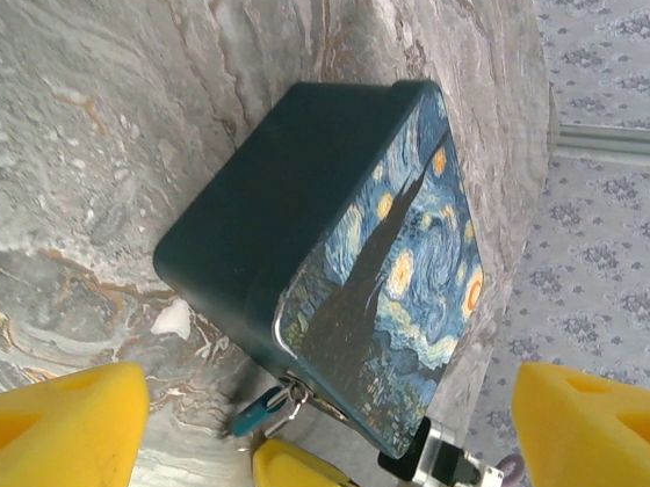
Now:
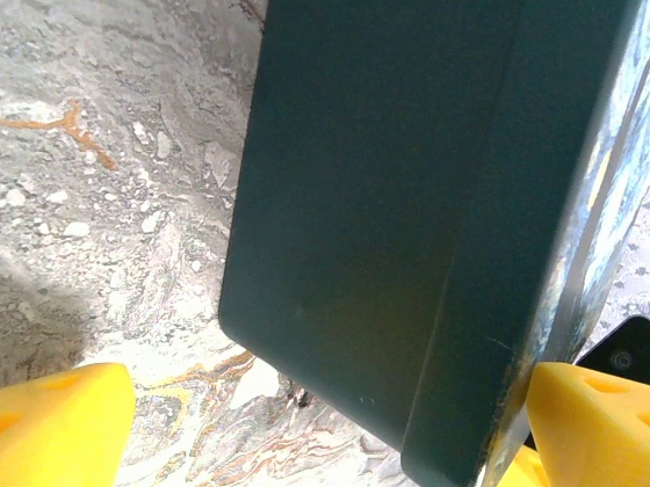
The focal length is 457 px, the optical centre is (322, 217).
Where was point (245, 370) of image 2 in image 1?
[165, 305]
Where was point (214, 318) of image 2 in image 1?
[149, 254]
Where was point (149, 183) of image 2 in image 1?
[123, 151]
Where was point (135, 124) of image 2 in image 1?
[121, 116]
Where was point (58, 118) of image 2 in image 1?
[83, 102]
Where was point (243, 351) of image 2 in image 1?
[166, 289]
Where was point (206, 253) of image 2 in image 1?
[150, 206]
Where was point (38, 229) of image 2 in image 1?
[59, 156]
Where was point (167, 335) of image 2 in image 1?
[116, 253]
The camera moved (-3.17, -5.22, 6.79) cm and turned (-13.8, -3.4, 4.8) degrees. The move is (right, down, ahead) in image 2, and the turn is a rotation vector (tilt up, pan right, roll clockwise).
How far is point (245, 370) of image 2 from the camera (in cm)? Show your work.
Match in image 1: (165, 305)
Lens distortion: small
Without the rotation = (165, 305) rotated by (13.8, 3.4, -4.8) degrees = (201, 205)
Disparity in y = 205 - 370 = -165 px
Pixels from centre = 205 - 217 = -12 px
Depth = (focal length · move down - pixels from centre · move ahead) / disparity = (457 · (-5.22) - (-12) · 6.79) / (-165) = (-2385.54 - (-81.48)) / (-165) = -2304.06 / (-165) = 14.0 cm
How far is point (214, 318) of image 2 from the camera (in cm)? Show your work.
Match in image 1: (149, 254)
Lens distortion: small
Without the rotation = (149, 254) rotated by (13.8, 3.4, -4.8) degrees = (178, 157)
Disparity in y = 157 - 318 = -161 px
Pixels from centre = 157 - 217 = -60 px
Depth = (focal length · move down - pixels from centre · move ahead) / disparity = (457 · (-5.22) - (-60) · 6.79) / (-161) = (-2385.54 - (-407.4)) / (-161) = -1978.14 / (-161) = 12.3 cm
